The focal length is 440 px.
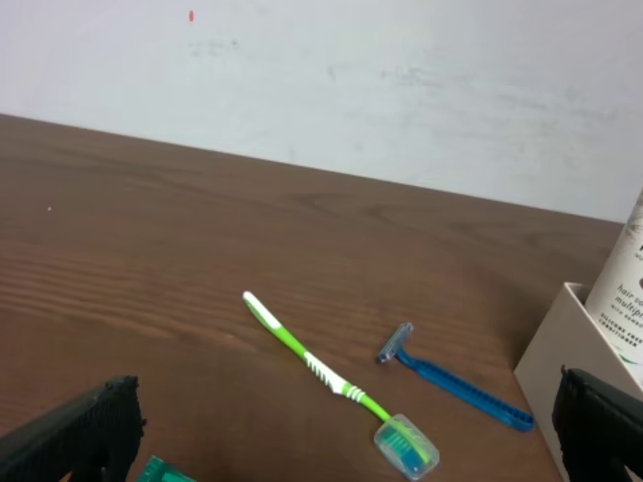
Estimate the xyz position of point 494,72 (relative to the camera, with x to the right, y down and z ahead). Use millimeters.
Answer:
(217, -210, 532)

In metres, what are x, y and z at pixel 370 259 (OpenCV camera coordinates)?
(0.051, 0.019, 0.448)

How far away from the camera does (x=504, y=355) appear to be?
35.5cm

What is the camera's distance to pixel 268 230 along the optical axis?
46.5 centimetres

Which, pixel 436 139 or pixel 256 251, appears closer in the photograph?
pixel 256 251

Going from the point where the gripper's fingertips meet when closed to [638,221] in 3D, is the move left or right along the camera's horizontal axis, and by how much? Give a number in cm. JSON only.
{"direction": "right", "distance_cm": 17.9}

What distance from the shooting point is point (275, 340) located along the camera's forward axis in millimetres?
335

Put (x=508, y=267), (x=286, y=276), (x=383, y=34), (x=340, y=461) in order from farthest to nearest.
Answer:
(x=383, y=34)
(x=508, y=267)
(x=286, y=276)
(x=340, y=461)

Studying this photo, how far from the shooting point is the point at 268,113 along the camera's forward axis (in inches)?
23.09

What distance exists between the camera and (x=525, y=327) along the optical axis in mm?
389

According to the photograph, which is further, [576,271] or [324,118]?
[324,118]

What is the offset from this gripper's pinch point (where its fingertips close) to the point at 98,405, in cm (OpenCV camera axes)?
(-4.4, -0.4, -1.4)

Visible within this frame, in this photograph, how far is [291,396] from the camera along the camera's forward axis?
29.2 centimetres

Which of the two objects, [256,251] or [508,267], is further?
[508,267]

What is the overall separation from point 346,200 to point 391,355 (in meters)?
0.26

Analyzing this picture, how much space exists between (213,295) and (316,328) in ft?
0.30

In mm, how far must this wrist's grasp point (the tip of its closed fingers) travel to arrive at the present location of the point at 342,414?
207

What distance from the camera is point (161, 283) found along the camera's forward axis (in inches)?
14.68

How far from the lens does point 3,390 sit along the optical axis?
0.886ft

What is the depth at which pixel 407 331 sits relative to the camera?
0.34m

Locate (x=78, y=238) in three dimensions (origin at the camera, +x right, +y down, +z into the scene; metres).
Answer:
(-0.223, -0.002, 0.407)

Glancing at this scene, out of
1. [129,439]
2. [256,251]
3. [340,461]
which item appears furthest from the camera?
[256,251]

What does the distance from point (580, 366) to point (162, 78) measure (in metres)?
0.56

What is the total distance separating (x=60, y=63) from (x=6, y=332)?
1.373 feet

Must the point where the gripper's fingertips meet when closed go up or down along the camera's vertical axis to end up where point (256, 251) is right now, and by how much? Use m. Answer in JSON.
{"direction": "up", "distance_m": 0.024}

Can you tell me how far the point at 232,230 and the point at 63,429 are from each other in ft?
1.27
